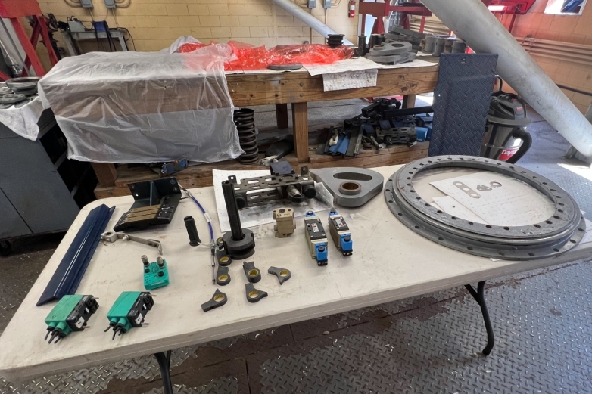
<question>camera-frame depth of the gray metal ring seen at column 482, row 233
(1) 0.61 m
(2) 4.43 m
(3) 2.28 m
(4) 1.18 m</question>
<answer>4</answer>
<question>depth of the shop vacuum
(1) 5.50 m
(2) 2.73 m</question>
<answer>2</answer>
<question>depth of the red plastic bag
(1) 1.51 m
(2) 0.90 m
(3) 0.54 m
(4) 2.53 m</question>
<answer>4</answer>
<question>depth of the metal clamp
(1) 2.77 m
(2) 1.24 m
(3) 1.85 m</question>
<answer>2</answer>
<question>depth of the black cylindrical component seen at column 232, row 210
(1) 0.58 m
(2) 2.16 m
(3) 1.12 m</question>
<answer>3</answer>
